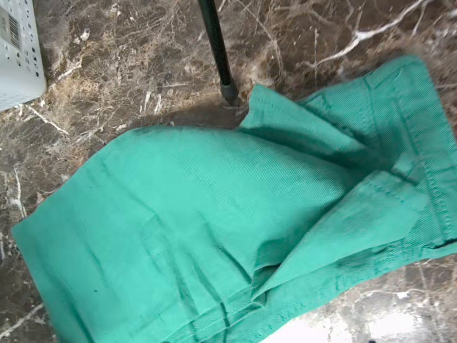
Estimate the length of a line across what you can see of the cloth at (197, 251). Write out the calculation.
Real size ≈ 50.7 cm
Edges: (49, 314), (456, 144)
Apparent size = √((456 - 49)² + (314 - 144)²) = 441 px
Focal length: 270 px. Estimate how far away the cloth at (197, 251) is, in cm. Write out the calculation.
Distance = focal length · real size / apparent size = 270 · 50.7 / 441 = 31.0 cm
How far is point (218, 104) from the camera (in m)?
0.330
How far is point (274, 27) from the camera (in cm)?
31.1
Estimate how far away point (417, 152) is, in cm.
24.7
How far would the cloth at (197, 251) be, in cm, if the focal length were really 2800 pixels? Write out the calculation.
Distance = focal length · real size / apparent size = 2800 · 50.7 / 441 = 321.9 cm
